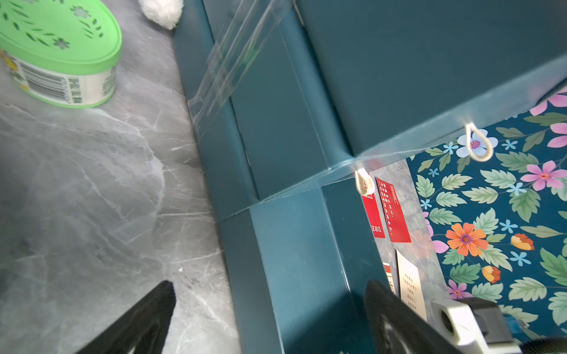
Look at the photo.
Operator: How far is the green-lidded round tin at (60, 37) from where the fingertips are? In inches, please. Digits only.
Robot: 7.7
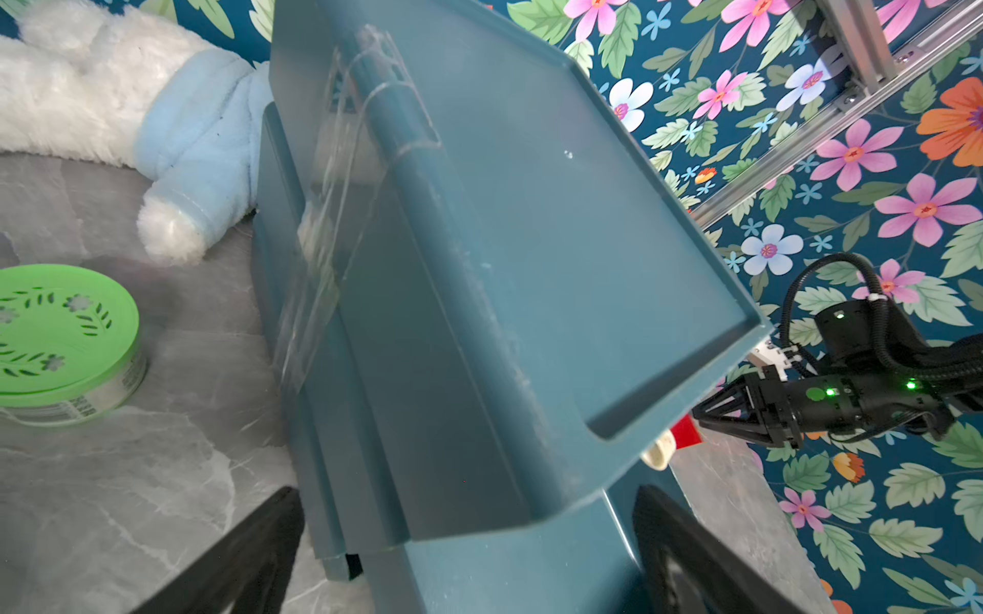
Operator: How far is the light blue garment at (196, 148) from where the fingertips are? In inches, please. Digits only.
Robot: 10.9
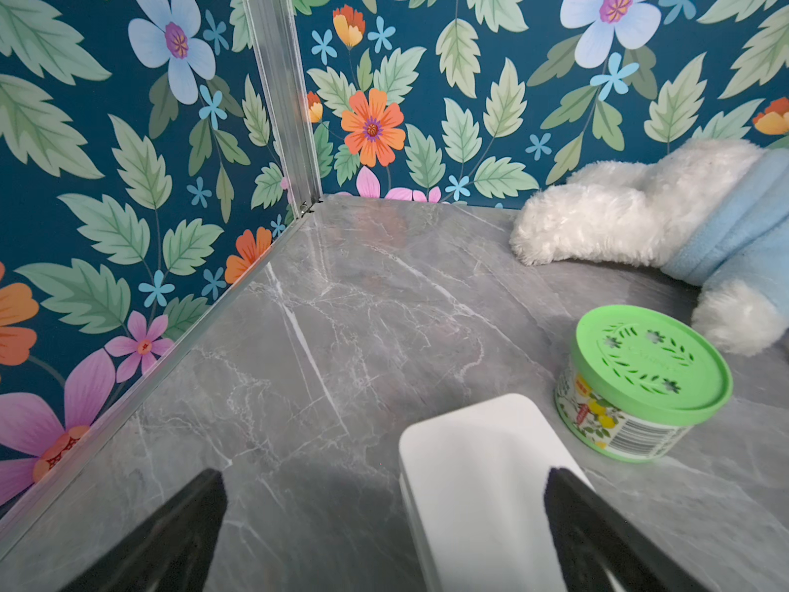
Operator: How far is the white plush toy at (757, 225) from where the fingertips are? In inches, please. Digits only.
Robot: 11.2
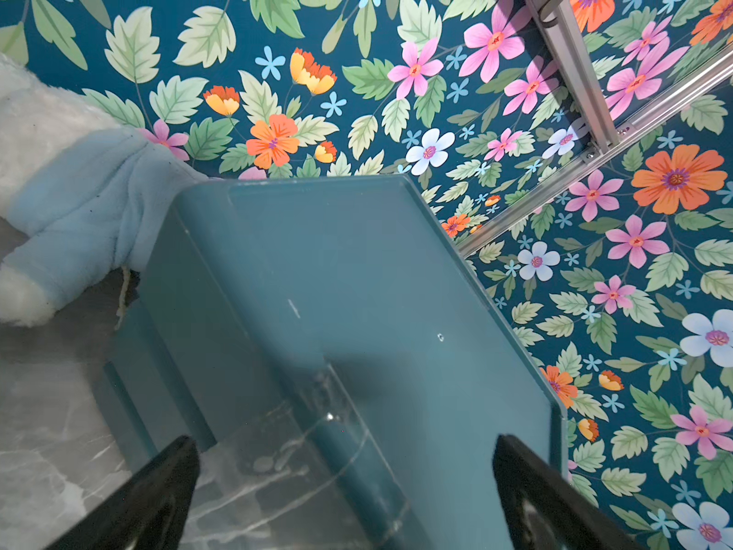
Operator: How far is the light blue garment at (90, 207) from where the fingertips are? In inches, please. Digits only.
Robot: 10.0
